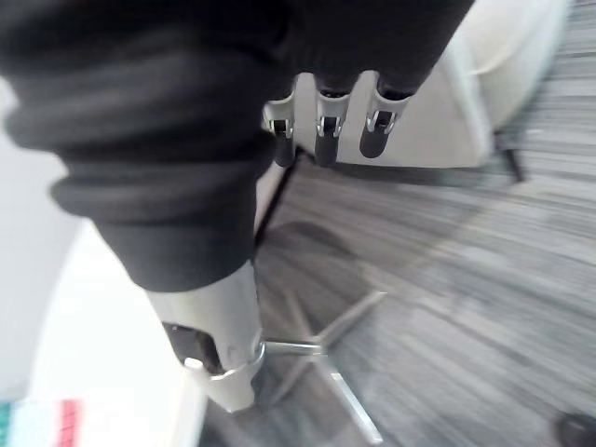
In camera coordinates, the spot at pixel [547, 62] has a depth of 24.8 inches.
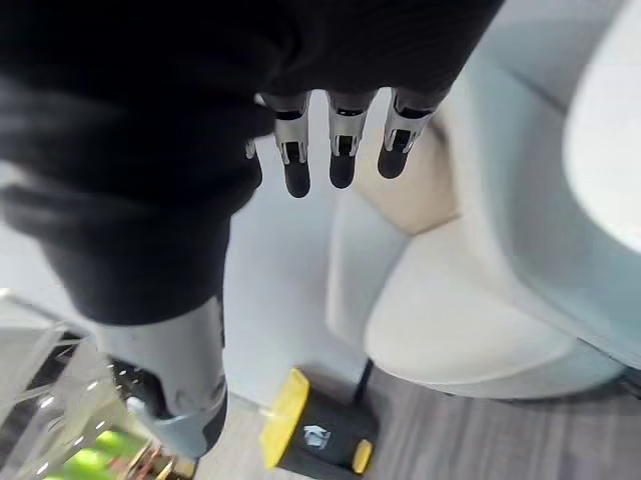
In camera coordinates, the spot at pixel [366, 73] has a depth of 3.0 inches.
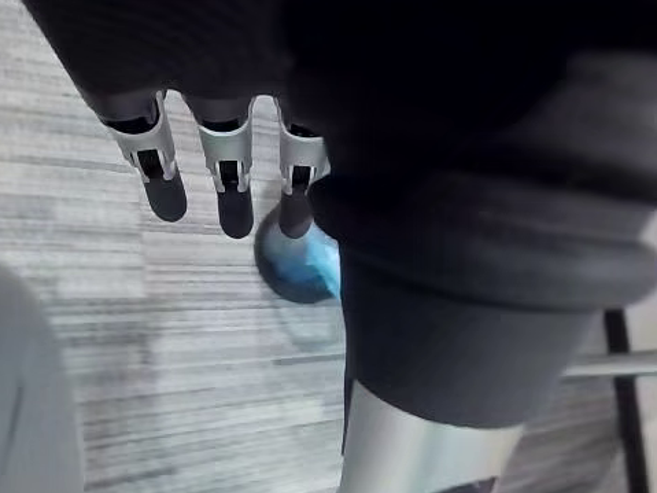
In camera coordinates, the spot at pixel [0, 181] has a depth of 19.6 inches.
